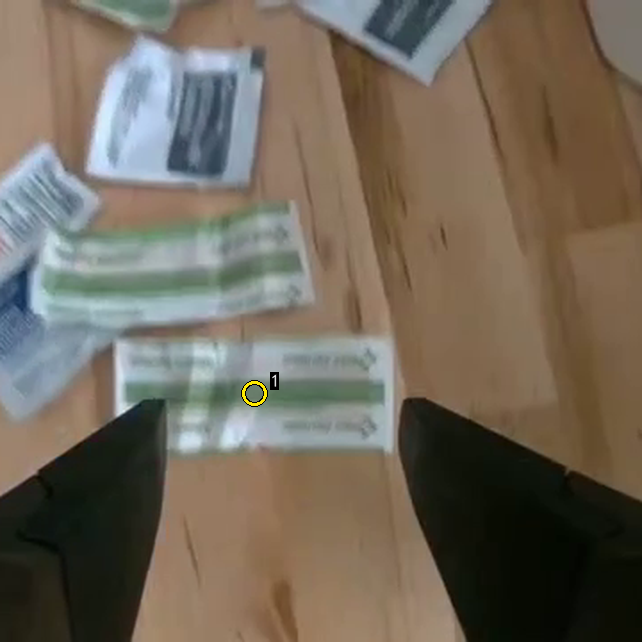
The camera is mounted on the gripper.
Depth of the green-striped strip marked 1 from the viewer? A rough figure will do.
around 17cm
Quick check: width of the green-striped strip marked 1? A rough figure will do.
around 3cm
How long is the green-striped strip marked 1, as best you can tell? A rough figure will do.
around 8cm
